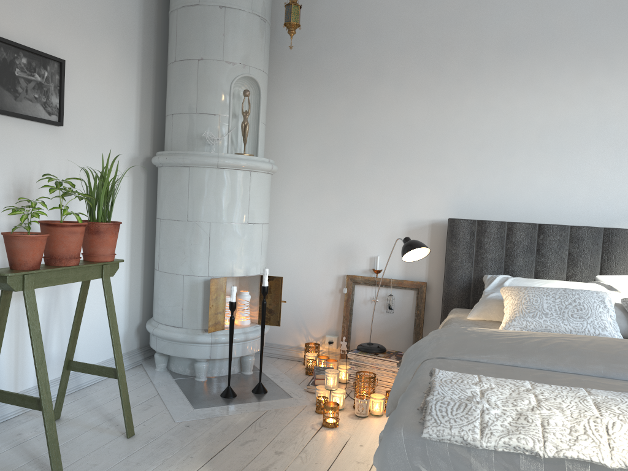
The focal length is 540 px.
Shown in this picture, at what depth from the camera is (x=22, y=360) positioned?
266 cm

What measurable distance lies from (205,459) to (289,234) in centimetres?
181

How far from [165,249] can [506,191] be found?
208cm

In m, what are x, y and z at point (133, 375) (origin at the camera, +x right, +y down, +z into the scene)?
(-1.08, 0.78, 3.26)

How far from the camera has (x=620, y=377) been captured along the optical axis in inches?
73.3

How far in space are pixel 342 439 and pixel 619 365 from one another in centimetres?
123

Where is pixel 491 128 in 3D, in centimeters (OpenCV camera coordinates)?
(108, -71, 332)

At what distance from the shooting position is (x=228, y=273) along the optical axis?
3191mm

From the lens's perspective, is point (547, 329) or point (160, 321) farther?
point (160, 321)

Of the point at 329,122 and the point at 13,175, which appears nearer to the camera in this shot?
the point at 13,175

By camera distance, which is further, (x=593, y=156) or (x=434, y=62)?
(x=434, y=62)

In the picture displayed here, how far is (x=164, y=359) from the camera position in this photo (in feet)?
11.0

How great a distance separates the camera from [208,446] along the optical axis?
2.38 metres

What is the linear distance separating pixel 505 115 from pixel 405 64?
0.71m

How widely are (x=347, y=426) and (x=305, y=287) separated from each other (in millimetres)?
1250

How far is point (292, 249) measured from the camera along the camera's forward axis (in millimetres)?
3770

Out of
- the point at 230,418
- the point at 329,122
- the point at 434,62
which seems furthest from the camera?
the point at 329,122

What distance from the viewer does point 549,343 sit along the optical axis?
2.08 meters

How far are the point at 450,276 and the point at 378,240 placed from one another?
542 mm

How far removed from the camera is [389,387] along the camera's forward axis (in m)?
3.10

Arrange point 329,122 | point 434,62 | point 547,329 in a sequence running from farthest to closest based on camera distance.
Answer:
point 329,122, point 434,62, point 547,329

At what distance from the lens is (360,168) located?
3.59m

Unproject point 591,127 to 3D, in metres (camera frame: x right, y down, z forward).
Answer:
(1.61, -0.68, 3.15)
